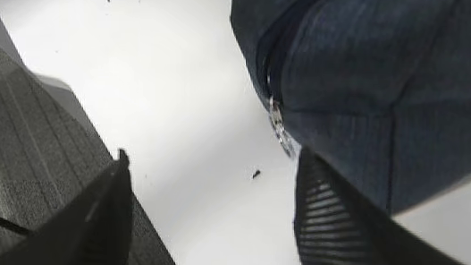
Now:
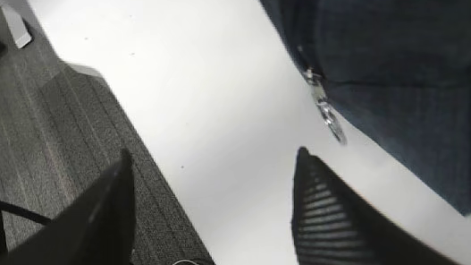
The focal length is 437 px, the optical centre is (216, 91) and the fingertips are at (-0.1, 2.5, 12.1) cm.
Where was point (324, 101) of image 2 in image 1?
[279, 123]
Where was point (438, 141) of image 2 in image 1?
[365, 158]
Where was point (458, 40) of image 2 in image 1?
[385, 86]
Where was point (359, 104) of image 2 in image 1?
[307, 127]
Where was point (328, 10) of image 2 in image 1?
[295, 58]
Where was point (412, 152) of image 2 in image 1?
[345, 166]
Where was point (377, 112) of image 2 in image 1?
[321, 133]
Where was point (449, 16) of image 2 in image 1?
[380, 70]
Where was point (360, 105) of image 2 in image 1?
[308, 128]
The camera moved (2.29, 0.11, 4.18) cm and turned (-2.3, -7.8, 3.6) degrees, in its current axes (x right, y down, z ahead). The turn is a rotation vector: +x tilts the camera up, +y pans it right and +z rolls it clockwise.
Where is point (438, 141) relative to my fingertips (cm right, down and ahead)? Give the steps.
In image 1: (365, 158)
Lens distortion: small
Corrected for the turn = (365, 158) rotated by (2.3, 7.8, -3.6) degrees = (438, 132)
Shift in y = 132 - 141 = -9 px, too small to triangulate
Depth ≈ 18.3 cm
Right of the camera = (x - centre x) · depth / focal length = (438 - 216) · 18.3 / 437 = 9.3 cm
Down from the camera = (y - centre y) · depth / focal length = (141 - 91) · 18.3 / 437 = 2.1 cm
From the fingertips = (right, down, depth) - fingertips = (9.3, 2.1, 18.3) - (-0.1, 2.5, 12.1) = (9.4, -0.4, 6.2) cm
Between the fingers? no
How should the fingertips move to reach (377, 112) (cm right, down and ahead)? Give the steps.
In image 1: (321, 133)
Lens distortion: small, but there's too little parallax to triangulate reliably
Depth ≈ 18.9 cm
Right of the camera = (x - centre x) · depth / focal length = (377 - 216) · 18.9 / 437 = 7.0 cm
Down from the camera = (y - centre y) · depth / focal length = (112 - 91) · 18.9 / 437 = 0.9 cm
From the fingertips = (right, down, depth) - fingertips = (7.0, 0.9, 18.9) - (-0.1, 2.5, 12.1) = (7.1, -1.6, 6.8) cm
Between the fingers? no
